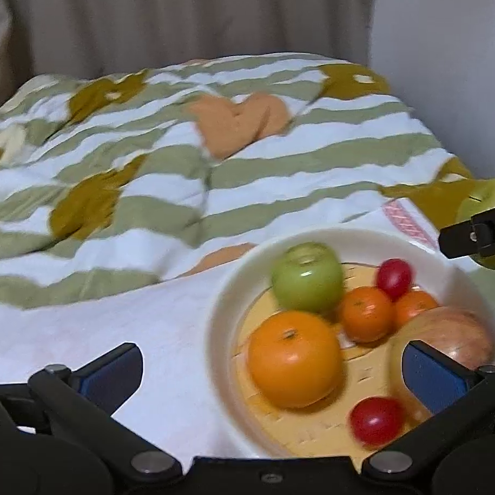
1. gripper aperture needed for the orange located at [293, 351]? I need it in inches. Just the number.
2.1
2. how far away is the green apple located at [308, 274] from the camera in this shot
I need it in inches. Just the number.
10.3
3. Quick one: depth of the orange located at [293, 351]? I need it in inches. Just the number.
8.7
